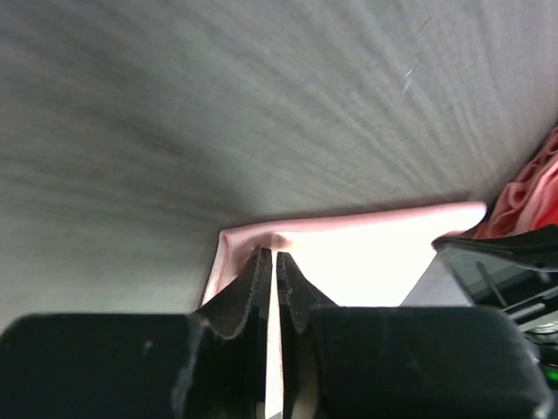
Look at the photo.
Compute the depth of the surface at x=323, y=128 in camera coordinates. Looking through the camera, the surface at x=323, y=128 is about 12.9 cm away.
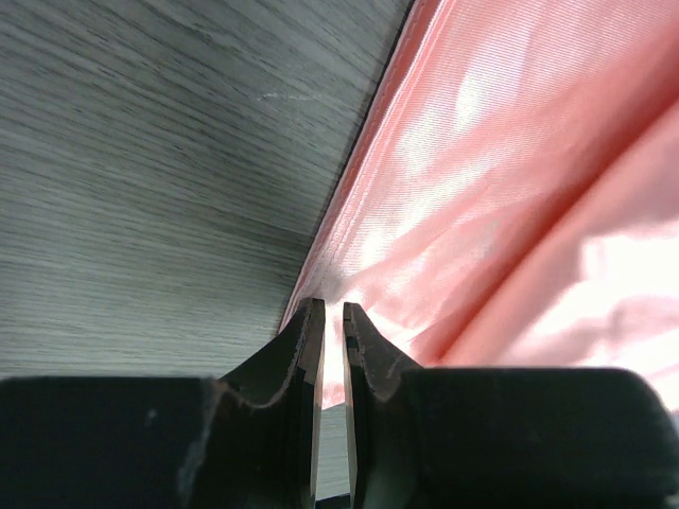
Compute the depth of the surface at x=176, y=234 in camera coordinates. Looking through the camera, the surface at x=176, y=234 is about 11.0 cm away.
